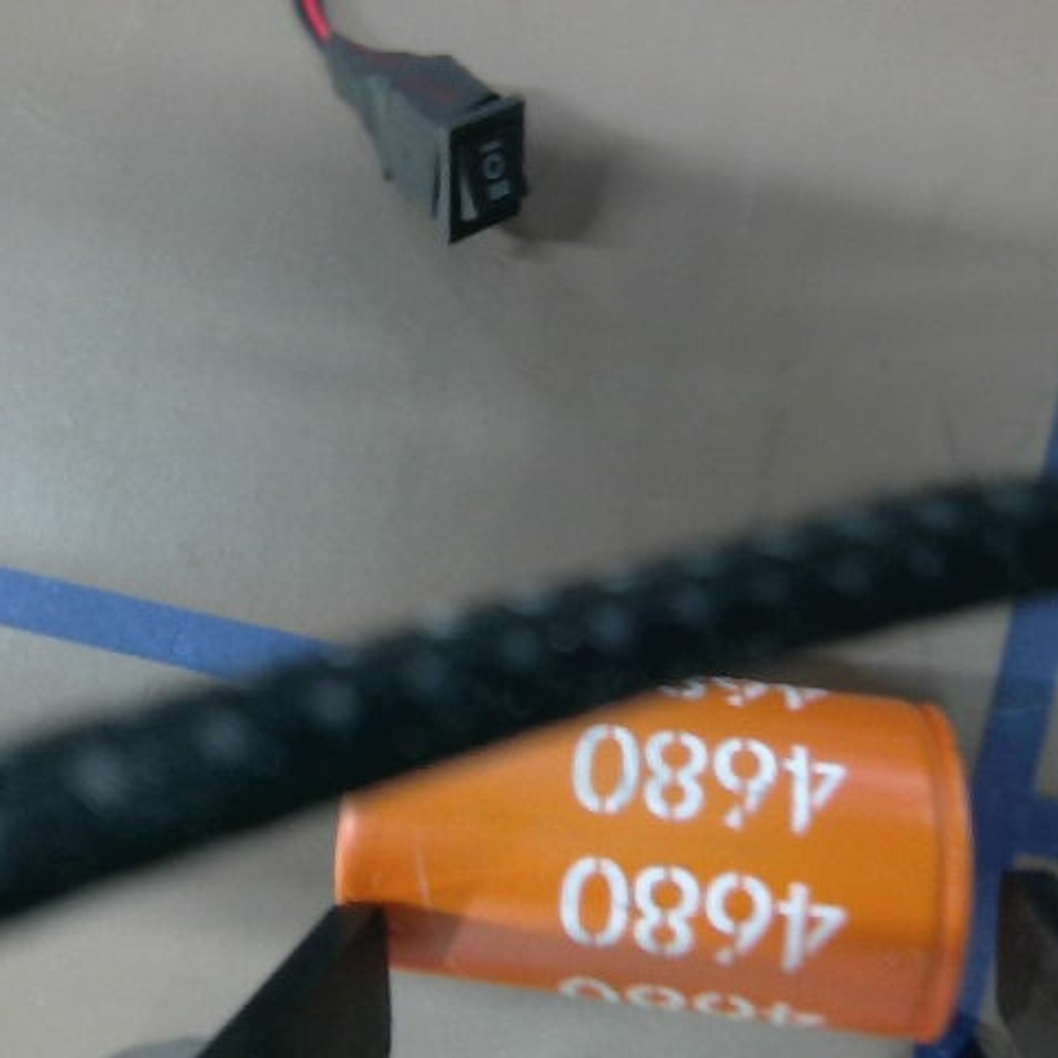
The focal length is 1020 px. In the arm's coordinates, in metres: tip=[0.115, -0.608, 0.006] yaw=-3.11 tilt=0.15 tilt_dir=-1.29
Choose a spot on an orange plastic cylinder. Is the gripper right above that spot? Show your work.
Orange plastic cylinder: at (660, 871)
Going straight down, the gripper lands at: (678, 899)
Offset right in the image ≈ -0.004 m
Offset up in the image ≈ 0.012 m
Image right, in the arm's axes = (cos(yaw), sin(yaw)) = (cos(-3.11), sin(-3.11)) = (-1.000, -0.032)
Image up, in the arm's axes = (-sin(yaw), cos(yaw)) = (0.032, -1.000)
Move = offset right × image right + offset up × image up = -0.004 × (-1.000, -0.032) + 0.012 × (0.032, -1.000) = (0.004, -0.012) m
Target = tip + move = (0.115, -0.608) + (0.004, -0.012) = (0.119, -0.620) m
Distance to move = √(0.004² + (-0.012)²) = 0.013 m
Lined up (within 0.02 m)? 0.013 < 0.02, so yes
